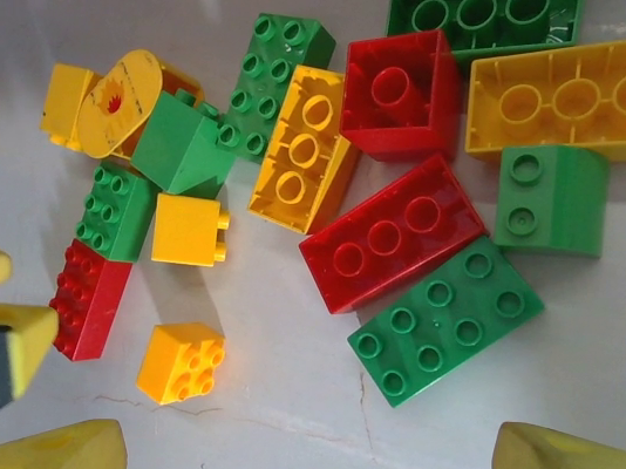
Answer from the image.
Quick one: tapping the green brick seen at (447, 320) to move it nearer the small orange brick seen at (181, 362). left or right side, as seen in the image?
Right

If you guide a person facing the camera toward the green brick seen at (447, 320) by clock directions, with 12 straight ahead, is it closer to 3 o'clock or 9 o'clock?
9 o'clock

